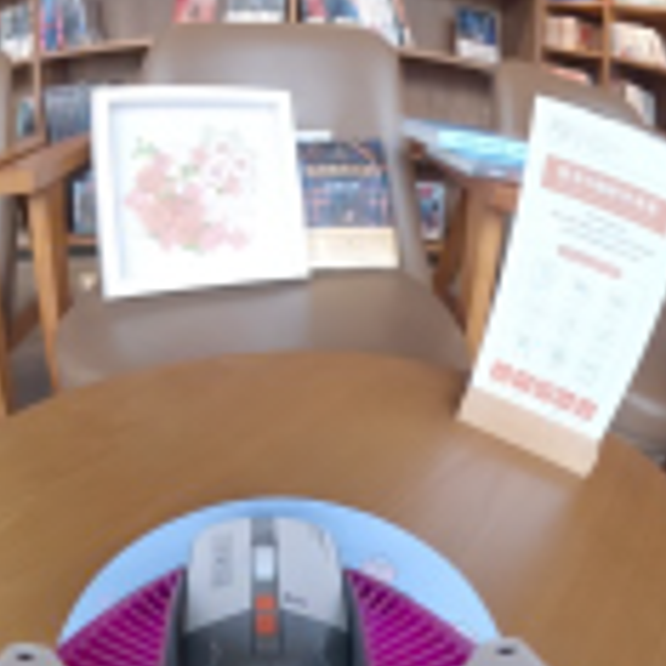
Compared with the spot at pixel (378, 54), is the spot at pixel (401, 526) closer to the camera? Answer yes or no.
Yes.
distance the spot at pixel (378, 54) and the spot at pixel (549, 333)
Measure in inches.
27
What's the depth of the spot at pixel (549, 333) in this frame (inches)?
11
The spot at pixel (555, 589) — depth (inches)?
9
The spot at pixel (293, 42) or the spot at pixel (583, 122): which one is nearer the camera?
spot at pixel (583, 122)
In this picture, how far from the camera is the spot at pixel (629, 651) (inches)?
7
